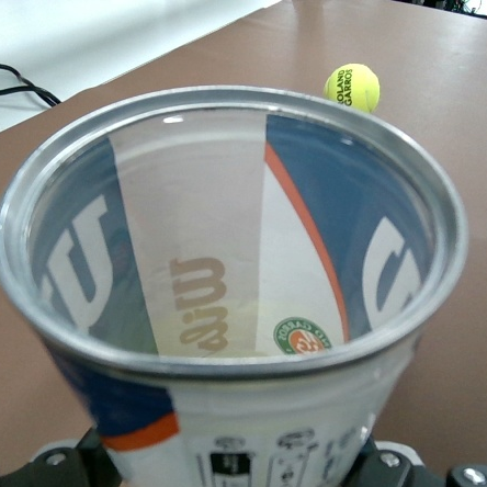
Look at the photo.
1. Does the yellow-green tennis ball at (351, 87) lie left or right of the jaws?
Right, that's it.
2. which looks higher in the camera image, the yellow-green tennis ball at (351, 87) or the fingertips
The yellow-green tennis ball at (351, 87) is higher in the camera image.
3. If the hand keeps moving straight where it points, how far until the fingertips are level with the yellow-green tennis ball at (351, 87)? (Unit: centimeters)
Roughly 35.5 cm.
